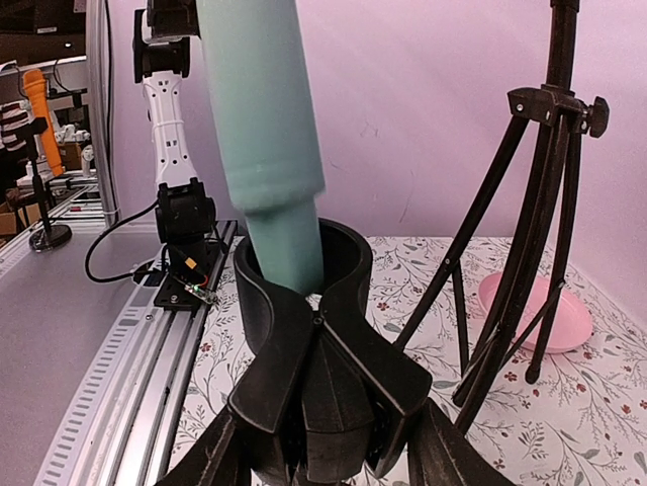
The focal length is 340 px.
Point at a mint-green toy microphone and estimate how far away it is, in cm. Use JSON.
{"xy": [261, 101], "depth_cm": 8.9}
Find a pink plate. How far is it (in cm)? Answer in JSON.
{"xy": [573, 324], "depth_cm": 42.4}
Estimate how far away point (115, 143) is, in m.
0.63
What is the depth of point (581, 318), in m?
0.42
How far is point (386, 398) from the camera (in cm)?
7.3
